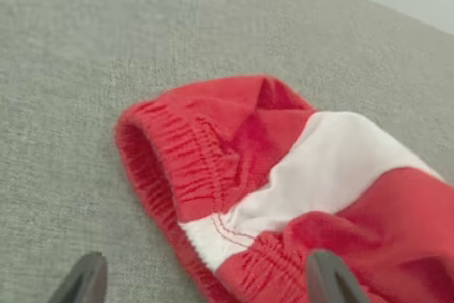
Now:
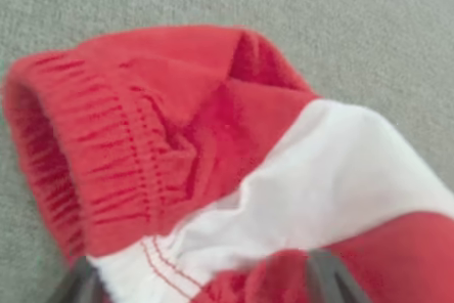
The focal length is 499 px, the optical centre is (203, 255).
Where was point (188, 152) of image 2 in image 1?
[235, 155]
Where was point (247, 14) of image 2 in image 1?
[259, 71]
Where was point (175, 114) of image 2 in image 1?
[224, 133]
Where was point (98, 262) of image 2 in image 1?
[186, 226]
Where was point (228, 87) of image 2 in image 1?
[256, 114]
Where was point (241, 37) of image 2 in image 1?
[263, 81]
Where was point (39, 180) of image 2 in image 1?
[140, 185]
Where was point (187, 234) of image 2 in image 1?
[239, 211]
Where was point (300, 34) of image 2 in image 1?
[299, 80]
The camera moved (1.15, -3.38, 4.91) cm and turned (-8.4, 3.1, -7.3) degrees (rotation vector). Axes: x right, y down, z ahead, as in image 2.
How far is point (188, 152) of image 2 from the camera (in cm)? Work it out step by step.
In image 1: (235, 155)
Lens distortion: small
Without the rotation = (235, 155) rotated by (8.4, -3.1, 7.3) degrees = (226, 80)
Disparity in y = 80 - 152 = -72 px
Pixels from centre = 80 - 255 = -175 px
Depth = (focal length * move down - pixels from centre * move ahead) / disparity = (499 * (-3.38) - (-175) * 4.91) / (-72) = (-1686.62 - (-859.25)) / (-72) = -827.37 / (-72) = 11.5 cm
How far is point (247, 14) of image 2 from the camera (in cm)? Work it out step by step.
In image 1: (259, 71)
Lens distortion: small
Without the rotation = (259, 71) rotated by (8.4, -3.1, 7.3) degrees = (264, -8)
Disparity in y = -8 - 14 = -22 px
Pixels from centre = -8 - 255 = -263 px
Depth = (focal length * move down - pixels from centre * move ahead) / disparity = (499 * (-3.38) - (-263) * 4.91) / (-22) = (-1686.62 - (-1291.33)) / (-22) = -395.29 / (-22) = 18.0 cm
